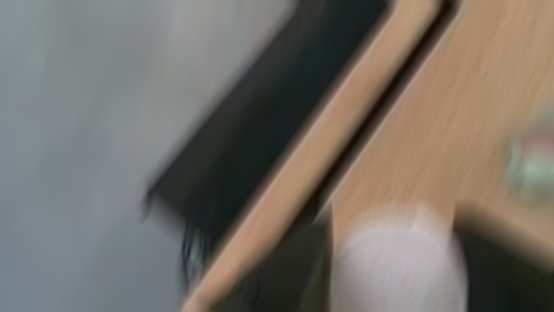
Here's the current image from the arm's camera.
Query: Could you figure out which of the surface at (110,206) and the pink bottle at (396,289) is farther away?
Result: The more distant is the surface at (110,206).
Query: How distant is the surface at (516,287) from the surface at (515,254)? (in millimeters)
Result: 11 millimeters
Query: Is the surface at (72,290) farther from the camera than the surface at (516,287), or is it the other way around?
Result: the surface at (72,290)
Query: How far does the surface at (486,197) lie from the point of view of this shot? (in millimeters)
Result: Approximately 145 millimeters.
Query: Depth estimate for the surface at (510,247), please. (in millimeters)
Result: Depth: 82 millimeters.
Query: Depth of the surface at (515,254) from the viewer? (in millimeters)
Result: I'd say 80 millimeters.
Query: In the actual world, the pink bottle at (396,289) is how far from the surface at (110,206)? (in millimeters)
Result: roughly 1162 millimeters
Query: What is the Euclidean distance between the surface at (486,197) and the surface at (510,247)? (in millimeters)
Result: About 67 millimeters, straight-line.
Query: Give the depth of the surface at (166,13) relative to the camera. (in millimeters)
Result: The surface at (166,13) sits about 1225 millimeters away.
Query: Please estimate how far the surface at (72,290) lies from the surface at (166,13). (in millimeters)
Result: It comes to 646 millimeters.
